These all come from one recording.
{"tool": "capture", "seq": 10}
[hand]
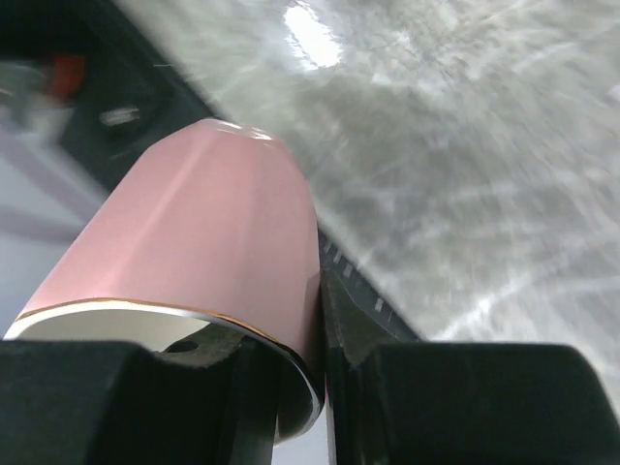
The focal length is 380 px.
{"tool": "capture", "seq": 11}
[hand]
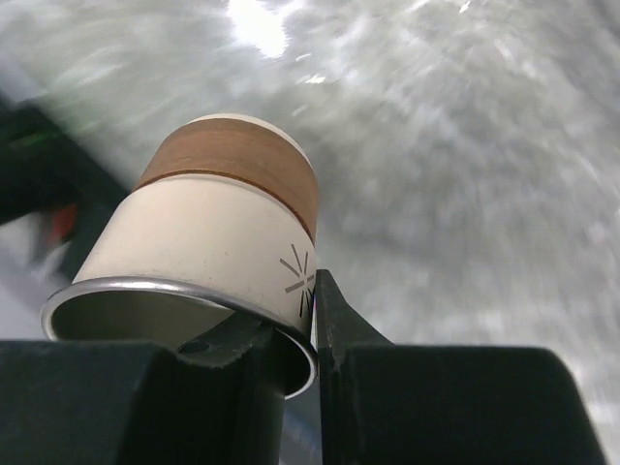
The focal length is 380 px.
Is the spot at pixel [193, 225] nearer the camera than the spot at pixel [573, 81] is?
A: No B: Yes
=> B
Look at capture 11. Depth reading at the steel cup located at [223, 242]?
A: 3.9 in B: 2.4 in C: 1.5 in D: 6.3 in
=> A
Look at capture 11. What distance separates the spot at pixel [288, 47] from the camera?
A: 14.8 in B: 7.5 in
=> B
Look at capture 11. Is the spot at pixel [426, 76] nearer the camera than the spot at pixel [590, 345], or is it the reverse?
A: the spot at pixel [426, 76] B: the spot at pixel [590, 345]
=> A
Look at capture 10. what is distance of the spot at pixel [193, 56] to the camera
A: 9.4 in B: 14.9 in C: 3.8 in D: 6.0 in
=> A
